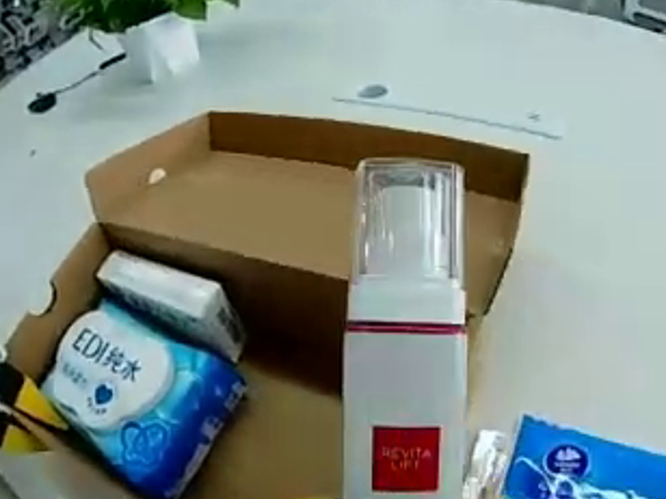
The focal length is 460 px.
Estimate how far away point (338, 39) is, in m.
0.72
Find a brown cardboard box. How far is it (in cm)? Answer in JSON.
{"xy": [234, 199], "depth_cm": 32.3}
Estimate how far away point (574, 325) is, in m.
0.32
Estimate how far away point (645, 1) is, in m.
1.61
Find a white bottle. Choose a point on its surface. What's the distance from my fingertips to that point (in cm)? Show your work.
Where the fingertips would meet: at (421, 489), depth ≈ 12.8 cm
White bottle: at (403, 344), depth ≈ 9.9 cm
Forward = object depth - fingertip depth = 9.9 - 12.8 = -2.9 cm
Right of the fingertips ≈ -0.7 cm
Down from the fingertips ≈ -4.6 cm
Straight-line distance = √(forward² + right² + down²) = √((-2.9)² + (-0.7)² + (-4.6)²) = 5.5 cm
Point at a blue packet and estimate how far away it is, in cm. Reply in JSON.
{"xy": [148, 398], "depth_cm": 24.1}
